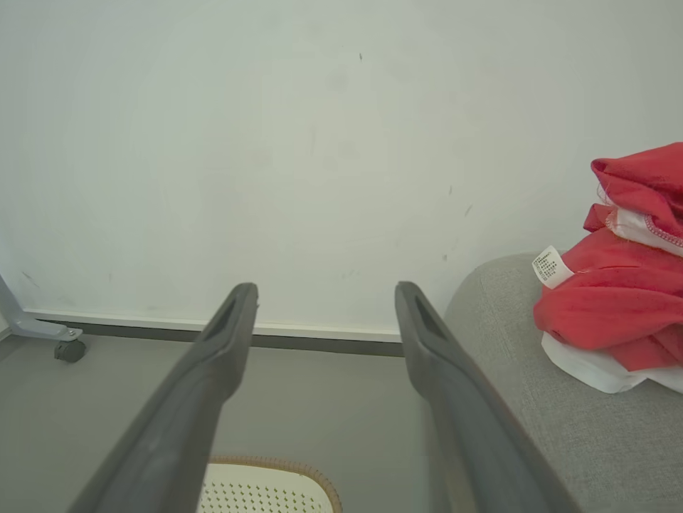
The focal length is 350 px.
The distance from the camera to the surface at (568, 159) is 56.1 cm.
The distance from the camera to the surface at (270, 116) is 60.5 cm.
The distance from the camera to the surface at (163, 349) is 84.9 cm.
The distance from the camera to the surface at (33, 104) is 65.5 cm.
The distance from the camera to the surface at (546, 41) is 50.3 cm.
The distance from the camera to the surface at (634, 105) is 51.3 cm.
